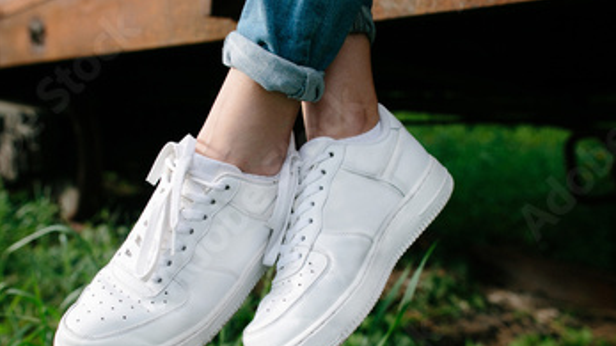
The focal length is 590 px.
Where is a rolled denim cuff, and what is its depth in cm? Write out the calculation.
Position in the image: (272, 70)
Opposite edges: (222, 45), (322, 93)
Apparent size = sqrt((322 - 222)^2 + (93 - 45)^2) = 111 px
True size: about 8.8 cm
Depth = focal length * true size / apparent size = 590 * 8.8 / 111 = 46.8 cm
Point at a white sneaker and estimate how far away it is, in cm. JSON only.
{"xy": [343, 245], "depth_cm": 52.0}
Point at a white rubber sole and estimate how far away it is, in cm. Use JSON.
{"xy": [361, 284], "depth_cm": 51.5}
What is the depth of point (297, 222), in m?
0.539
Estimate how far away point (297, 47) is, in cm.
46.0
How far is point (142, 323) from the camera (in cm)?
49.8
